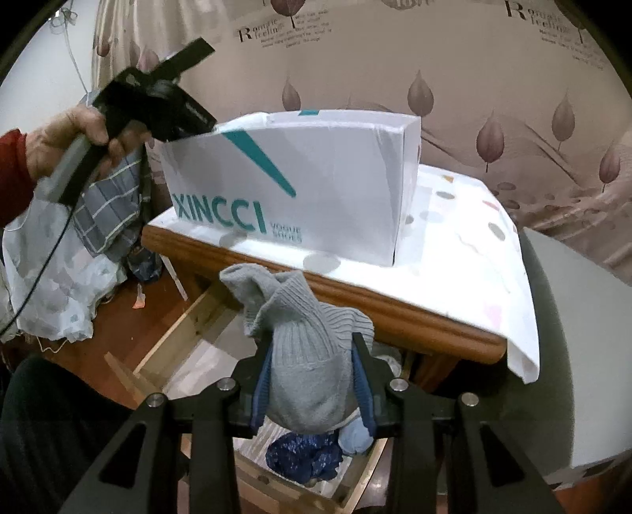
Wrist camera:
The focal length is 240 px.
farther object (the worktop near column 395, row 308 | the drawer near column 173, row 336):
The drawer.
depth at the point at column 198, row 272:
0.267 m.
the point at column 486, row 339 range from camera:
0.146 m.
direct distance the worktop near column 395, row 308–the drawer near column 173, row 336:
0.360 m.
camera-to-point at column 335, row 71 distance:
0.376 m.
